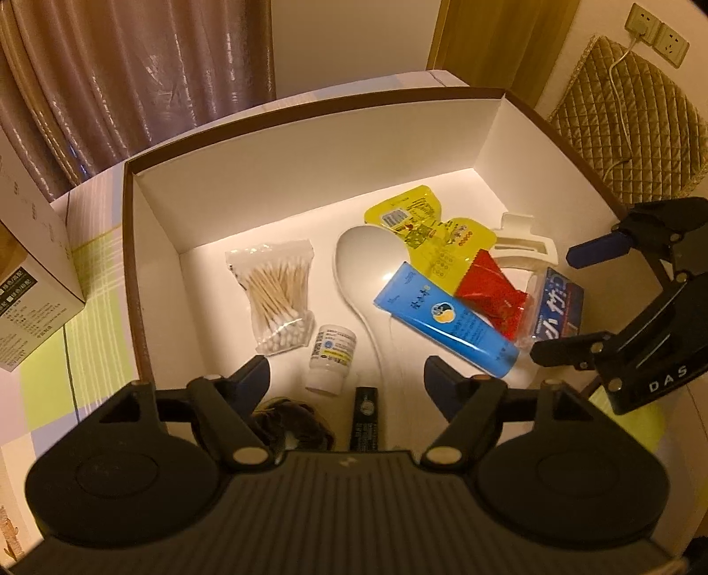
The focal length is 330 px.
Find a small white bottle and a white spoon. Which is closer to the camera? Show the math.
Small white bottle: pixel (332, 361), depth ≈ 21.9 cm
White spoon: pixel (363, 265), depth ≈ 25.7 cm
Depths: 21.9 < 25.7
Closer: small white bottle
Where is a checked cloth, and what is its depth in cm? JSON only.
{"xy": [89, 274], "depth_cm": 25.9}
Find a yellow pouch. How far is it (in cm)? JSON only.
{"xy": [424, 225], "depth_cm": 29.2}
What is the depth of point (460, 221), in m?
0.292
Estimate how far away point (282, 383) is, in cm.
23.3
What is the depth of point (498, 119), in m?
0.290
